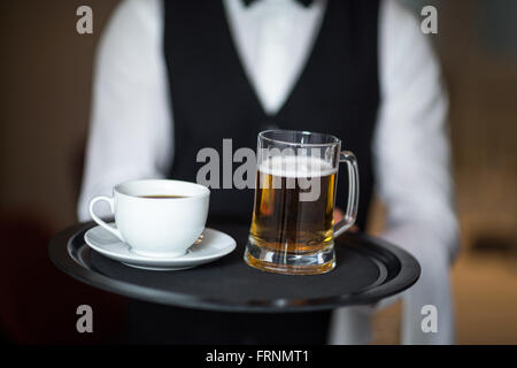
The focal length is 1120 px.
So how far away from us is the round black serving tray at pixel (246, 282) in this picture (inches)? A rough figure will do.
43 in, roughly.
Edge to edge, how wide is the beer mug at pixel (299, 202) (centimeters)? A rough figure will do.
About 10 cm across.
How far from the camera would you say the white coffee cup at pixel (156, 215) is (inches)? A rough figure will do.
43 in or so.
